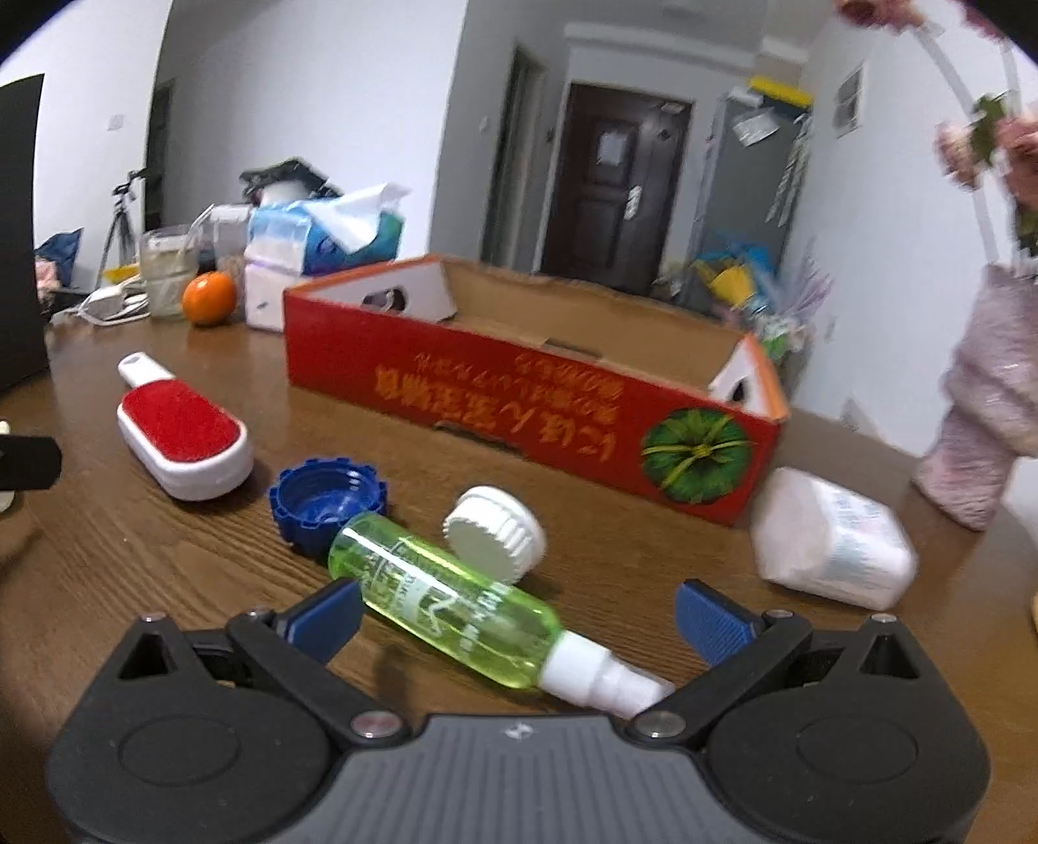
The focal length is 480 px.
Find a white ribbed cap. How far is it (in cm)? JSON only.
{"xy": [496, 533], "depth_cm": 17.7}
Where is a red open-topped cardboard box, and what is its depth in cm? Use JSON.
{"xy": [519, 416], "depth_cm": 27.1}
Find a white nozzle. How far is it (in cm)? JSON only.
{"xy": [577, 668], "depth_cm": 14.1}
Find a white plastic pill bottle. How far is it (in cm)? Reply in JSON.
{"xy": [833, 546], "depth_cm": 19.2}
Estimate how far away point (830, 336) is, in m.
1.434
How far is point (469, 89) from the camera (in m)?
2.191
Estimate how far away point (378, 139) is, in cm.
223.1
